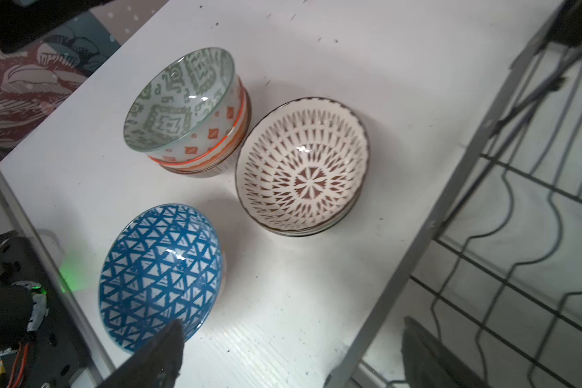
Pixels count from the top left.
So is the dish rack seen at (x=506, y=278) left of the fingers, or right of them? right
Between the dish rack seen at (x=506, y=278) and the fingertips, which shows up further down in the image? the fingertips
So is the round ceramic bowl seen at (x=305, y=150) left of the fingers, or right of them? right
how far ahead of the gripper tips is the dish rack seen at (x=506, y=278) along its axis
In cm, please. 8 cm
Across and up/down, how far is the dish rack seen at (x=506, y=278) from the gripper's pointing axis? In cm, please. right by 17 cm / down by 5 cm
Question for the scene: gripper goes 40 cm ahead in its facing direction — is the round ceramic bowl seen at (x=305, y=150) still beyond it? no
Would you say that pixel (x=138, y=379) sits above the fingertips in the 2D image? no
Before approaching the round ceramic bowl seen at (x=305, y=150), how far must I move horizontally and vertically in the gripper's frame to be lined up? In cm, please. right by 1 cm / up by 3 cm
